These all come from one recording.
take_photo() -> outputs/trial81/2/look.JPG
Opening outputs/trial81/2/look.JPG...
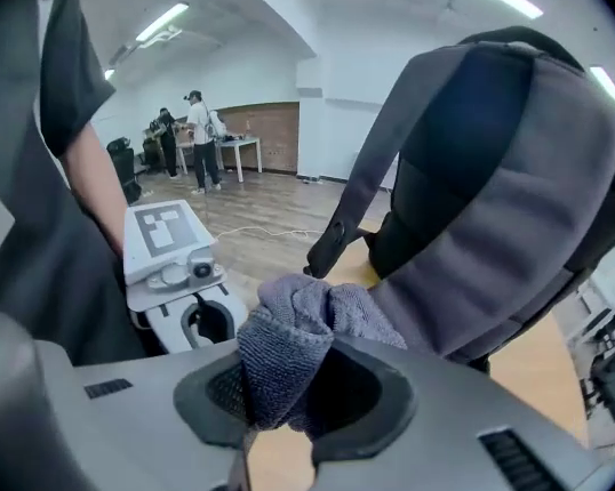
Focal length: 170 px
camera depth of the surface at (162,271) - 0.4 ft
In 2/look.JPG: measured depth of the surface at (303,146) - 9.5 ft
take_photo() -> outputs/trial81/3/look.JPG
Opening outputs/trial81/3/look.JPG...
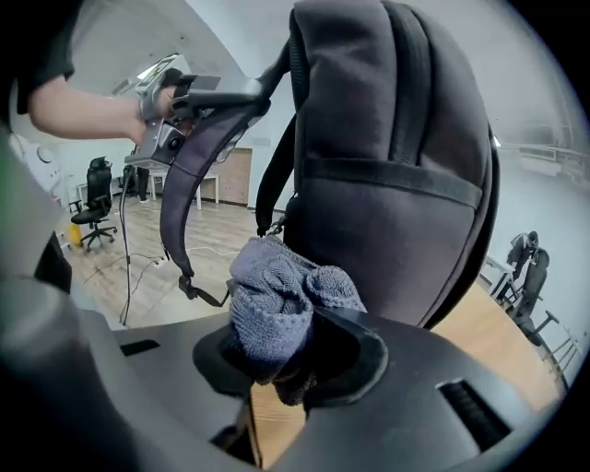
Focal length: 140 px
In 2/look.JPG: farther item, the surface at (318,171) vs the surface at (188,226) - The surface at (318,171)
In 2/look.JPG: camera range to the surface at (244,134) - 9.9 ft
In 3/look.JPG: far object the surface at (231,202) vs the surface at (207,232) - The surface at (231,202)
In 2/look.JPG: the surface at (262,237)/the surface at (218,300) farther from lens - The surface at (262,237)
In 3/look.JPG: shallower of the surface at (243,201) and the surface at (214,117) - The surface at (214,117)
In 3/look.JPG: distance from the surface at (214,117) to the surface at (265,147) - 10.3 ft
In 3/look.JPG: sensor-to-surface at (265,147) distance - 8.9 ft
